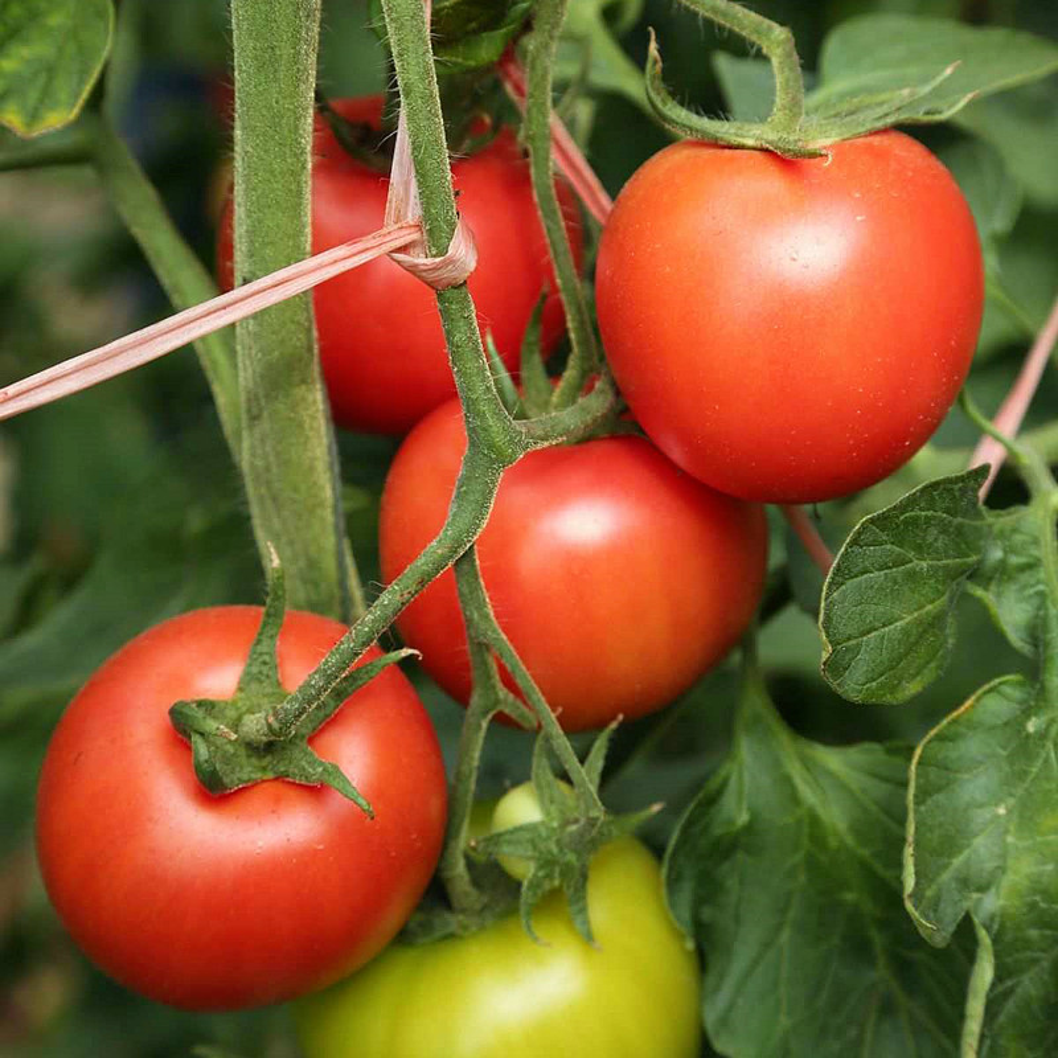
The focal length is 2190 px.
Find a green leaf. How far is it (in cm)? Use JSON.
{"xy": [901, 591], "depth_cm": 38.0}
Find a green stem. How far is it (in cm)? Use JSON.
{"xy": [467, 757], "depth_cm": 39.3}
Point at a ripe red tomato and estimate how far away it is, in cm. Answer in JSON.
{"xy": [244, 844], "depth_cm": 36.6}
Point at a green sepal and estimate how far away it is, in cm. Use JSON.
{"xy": [251, 717], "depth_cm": 36.9}
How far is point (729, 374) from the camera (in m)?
0.367
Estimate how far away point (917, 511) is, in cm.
38.2
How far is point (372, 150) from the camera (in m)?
0.417
